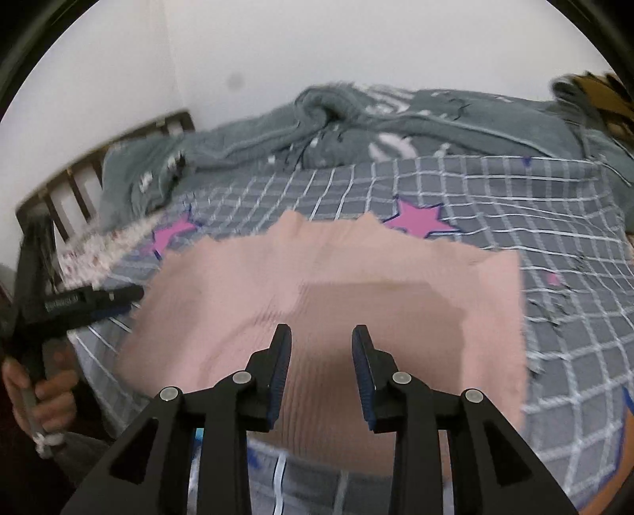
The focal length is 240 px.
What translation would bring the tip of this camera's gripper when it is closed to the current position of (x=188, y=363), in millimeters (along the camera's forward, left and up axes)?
(46, 115, -43)

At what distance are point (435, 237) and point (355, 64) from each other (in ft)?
2.44

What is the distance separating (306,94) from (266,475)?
621 millimetres

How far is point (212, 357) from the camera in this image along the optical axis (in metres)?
0.18

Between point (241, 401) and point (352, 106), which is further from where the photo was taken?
point (352, 106)

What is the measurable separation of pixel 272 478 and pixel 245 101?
117.7 centimetres

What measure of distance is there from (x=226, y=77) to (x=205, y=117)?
0.25 metres

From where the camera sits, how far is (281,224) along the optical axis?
324 mm

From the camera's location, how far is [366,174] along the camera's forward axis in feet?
1.41

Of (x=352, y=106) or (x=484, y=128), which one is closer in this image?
(x=484, y=128)

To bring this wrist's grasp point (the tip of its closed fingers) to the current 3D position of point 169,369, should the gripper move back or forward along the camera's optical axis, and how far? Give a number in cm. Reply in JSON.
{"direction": "forward", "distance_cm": 4.3}

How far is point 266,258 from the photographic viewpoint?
275 millimetres

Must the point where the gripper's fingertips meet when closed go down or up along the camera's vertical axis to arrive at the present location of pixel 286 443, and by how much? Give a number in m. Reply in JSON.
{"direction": "down", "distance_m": 0.075}

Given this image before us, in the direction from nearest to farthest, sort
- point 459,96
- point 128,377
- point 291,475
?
point 291,475
point 128,377
point 459,96

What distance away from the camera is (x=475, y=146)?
0.34m

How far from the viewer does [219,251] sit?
11.58 inches

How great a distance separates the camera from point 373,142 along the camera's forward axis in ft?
1.39

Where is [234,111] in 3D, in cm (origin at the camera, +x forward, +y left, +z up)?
(89.4, 40.0, 72.5)

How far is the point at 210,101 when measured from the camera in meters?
0.88

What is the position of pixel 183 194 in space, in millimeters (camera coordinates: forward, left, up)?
(547, 363, 199)

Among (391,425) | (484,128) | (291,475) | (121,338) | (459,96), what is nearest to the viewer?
(391,425)

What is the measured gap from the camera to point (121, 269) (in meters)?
0.38

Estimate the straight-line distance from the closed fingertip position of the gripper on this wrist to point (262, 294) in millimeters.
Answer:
115

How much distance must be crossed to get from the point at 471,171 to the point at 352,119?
0.858 feet

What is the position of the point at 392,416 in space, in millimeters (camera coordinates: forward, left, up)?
(65, -22, -46)

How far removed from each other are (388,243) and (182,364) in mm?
245

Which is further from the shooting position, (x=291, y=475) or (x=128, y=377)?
(x=128, y=377)
